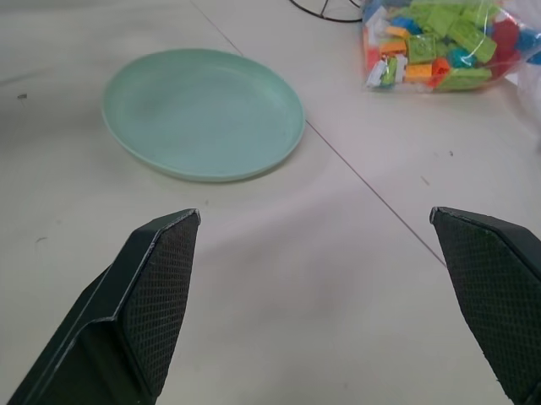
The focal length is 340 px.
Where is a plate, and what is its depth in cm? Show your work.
Pixel: (203, 112)
Endpoints: (103, 116), (303, 116)
Size in pixels = 303 - 103 = 200 px
Real size: about 20.2 cm
Distance from the camera = focal length * real size / size in pixels = 340 * 20.2 / 200 = 34.3 cm
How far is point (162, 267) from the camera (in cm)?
7.4
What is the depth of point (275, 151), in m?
0.333
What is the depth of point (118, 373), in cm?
6.1
